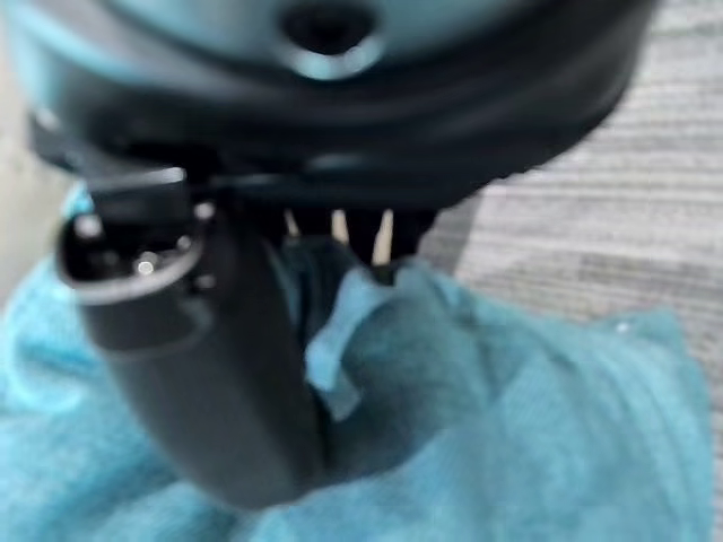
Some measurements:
Need to know the nearer one: point (282, 463) or point (297, 147). Reply in plain English. Closer: point (297, 147)
how far away is point (243, 480) from the camera in this shot
Reply in plain English. The camera is 3.2 inches from point (243, 480).
what depth is point (185, 283) at
Reply in plain English. It's about 2.2 inches away.
Looking at this photo, what's the depth of point (245, 171)? Reply in plain English. It's about 2.4 inches away.
Estimate the distance from the camera to point (164, 411). Reply in plain English. Looks like 2.7 inches.
